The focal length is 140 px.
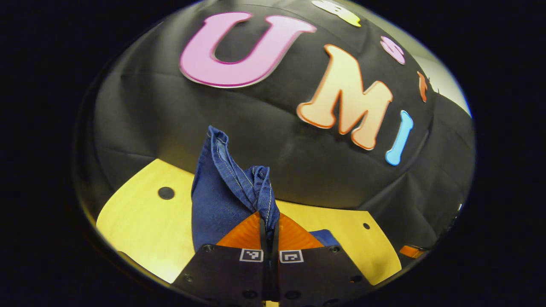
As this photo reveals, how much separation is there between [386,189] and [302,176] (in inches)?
19.25

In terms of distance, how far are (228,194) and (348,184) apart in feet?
1.54

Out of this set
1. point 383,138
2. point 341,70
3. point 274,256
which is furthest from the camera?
point 383,138

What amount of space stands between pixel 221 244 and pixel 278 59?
1.220 ft

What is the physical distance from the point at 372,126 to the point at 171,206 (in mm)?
649

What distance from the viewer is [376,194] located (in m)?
0.50

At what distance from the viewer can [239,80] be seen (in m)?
0.27

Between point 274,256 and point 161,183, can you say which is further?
point 161,183

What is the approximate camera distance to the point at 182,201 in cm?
31.9

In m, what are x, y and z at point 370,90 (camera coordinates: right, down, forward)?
(0.278, -0.214, 0.273)

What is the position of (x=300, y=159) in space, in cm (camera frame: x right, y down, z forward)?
(8.2, 1.1, 40.2)

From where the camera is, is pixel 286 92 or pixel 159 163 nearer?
pixel 286 92

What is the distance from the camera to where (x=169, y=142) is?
357mm

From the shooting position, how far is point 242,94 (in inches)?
11.48

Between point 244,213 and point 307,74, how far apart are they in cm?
34.0

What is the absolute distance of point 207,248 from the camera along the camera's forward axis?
57 millimetres

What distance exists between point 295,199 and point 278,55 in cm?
52.4

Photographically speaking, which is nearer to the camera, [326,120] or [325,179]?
[326,120]

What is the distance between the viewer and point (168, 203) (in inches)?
11.12

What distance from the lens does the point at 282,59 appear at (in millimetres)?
245

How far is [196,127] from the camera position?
339 mm

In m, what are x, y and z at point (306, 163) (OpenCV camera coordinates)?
(0.102, 0.027, 0.411)

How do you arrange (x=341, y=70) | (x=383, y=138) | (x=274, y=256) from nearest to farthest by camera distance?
(x=274, y=256) → (x=341, y=70) → (x=383, y=138)
